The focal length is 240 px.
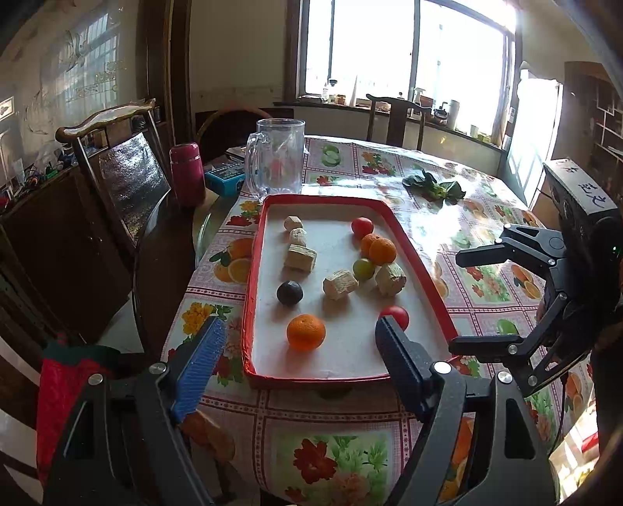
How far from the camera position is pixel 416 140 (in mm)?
1423

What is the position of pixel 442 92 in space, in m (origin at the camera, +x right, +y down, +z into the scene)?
(1.109, -1.260, 1.294)

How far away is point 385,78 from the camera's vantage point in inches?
52.83

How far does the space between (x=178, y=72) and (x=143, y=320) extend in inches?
69.81

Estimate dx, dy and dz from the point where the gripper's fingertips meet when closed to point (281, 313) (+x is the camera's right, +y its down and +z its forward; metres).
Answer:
(-0.019, 0.026, 0.116)

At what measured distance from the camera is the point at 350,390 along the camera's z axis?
18.5cm

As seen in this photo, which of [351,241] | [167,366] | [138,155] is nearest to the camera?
[167,366]

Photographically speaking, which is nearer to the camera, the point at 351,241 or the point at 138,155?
the point at 351,241

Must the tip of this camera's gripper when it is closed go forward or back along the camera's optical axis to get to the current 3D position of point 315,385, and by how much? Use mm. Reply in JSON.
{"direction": "forward", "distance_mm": 39}

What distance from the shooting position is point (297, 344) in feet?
0.65

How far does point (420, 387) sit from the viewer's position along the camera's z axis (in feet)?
0.22

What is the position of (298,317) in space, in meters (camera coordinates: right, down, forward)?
(-0.001, 0.057, 0.214)

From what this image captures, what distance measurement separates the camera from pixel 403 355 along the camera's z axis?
0.08 m

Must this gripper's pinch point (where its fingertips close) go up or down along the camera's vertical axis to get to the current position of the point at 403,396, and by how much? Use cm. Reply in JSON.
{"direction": "down", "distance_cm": 1.9}

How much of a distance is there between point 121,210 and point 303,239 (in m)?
0.56

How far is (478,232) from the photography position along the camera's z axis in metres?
0.41

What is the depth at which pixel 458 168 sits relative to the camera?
609mm

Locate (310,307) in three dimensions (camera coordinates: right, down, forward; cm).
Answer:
(1.2, 5.7, 25.5)

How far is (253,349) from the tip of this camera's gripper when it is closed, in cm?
10.3

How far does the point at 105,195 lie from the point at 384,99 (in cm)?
162.3

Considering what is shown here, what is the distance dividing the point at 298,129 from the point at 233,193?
0.18 metres

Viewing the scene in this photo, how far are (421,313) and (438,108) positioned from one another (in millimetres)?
1882

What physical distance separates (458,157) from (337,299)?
6.280ft

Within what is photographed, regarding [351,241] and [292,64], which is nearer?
[351,241]

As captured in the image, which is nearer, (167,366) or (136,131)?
(167,366)

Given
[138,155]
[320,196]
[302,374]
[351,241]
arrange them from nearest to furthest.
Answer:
[302,374] < [351,241] < [320,196] < [138,155]

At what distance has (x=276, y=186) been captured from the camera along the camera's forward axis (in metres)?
0.39
